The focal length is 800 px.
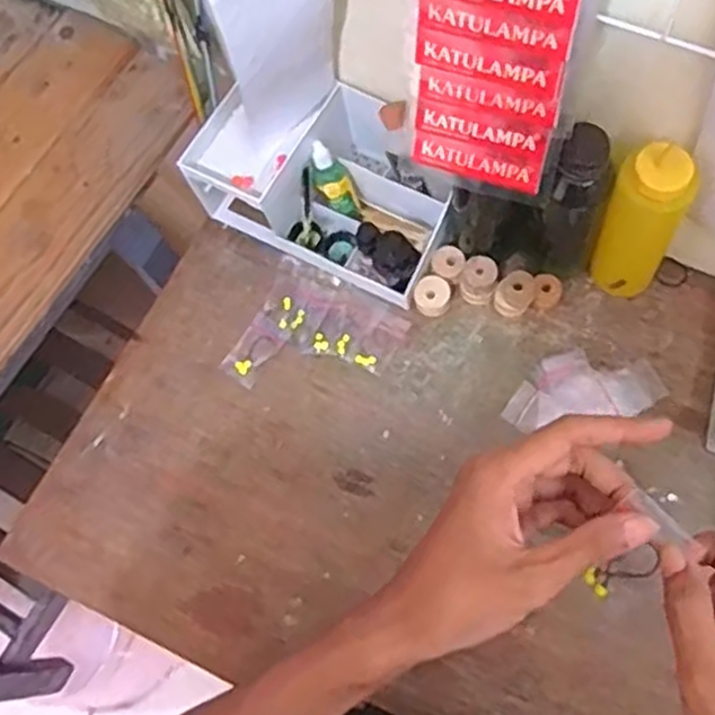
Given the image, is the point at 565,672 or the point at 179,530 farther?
the point at 179,530

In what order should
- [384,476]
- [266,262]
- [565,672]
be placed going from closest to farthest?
[565,672]
[384,476]
[266,262]

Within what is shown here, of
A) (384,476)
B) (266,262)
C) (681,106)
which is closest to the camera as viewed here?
(681,106)

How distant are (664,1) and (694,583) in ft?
1.127

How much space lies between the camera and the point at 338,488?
705 mm

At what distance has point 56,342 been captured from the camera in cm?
151.7

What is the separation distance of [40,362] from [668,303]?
116.0 cm

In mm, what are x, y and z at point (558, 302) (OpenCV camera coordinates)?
(188, -51, 726)

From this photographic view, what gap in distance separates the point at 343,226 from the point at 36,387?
94.8 centimetres

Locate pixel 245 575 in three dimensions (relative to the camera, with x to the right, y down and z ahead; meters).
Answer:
(-0.091, 0.180, 0.691)

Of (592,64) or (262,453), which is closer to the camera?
(592,64)

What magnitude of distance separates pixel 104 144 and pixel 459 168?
35.5 cm

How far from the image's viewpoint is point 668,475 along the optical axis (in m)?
0.681

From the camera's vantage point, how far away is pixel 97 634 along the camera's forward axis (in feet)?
3.843

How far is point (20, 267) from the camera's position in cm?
71.9

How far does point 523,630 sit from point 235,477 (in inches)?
10.81

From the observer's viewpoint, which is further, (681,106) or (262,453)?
(262,453)

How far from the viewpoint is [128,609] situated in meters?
0.694

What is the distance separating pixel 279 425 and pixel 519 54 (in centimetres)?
38.8

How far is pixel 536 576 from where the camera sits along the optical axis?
14.24 inches

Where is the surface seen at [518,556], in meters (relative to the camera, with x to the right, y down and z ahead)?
(0.073, 0.089, 0.362)

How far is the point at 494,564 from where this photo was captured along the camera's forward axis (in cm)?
36.2

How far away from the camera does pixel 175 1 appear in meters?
0.672
